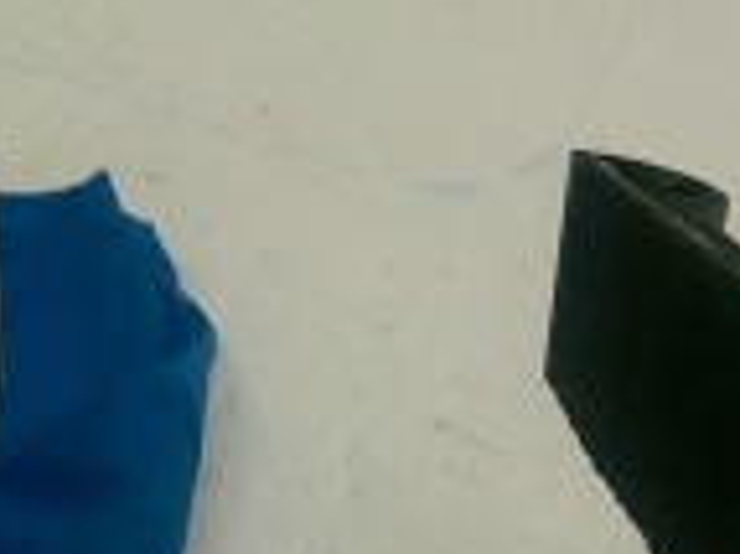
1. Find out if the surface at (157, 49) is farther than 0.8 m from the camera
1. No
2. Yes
1
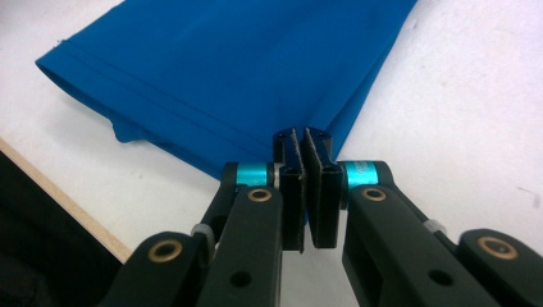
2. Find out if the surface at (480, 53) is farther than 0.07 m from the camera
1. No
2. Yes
2
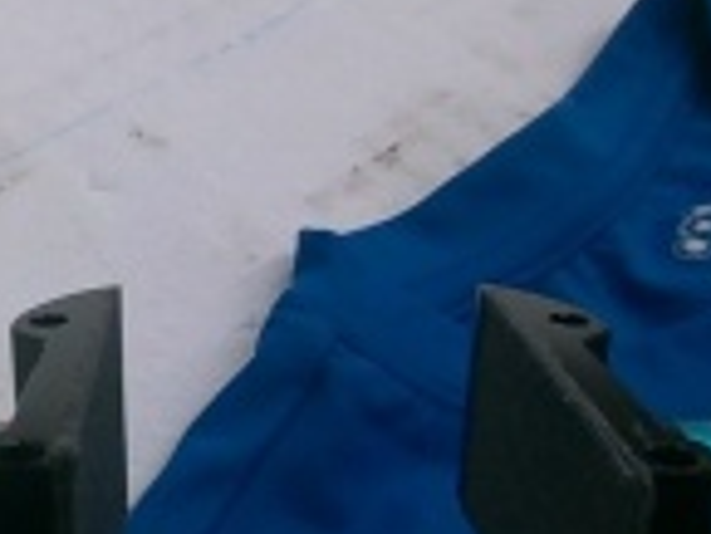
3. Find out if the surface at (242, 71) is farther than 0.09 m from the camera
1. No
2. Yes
2
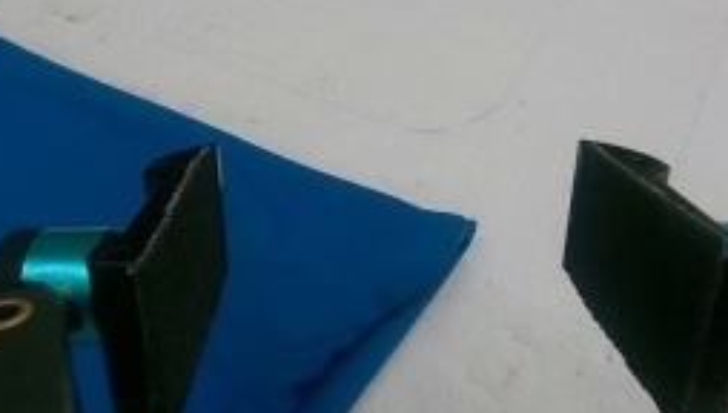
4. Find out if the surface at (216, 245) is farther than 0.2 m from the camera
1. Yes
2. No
2
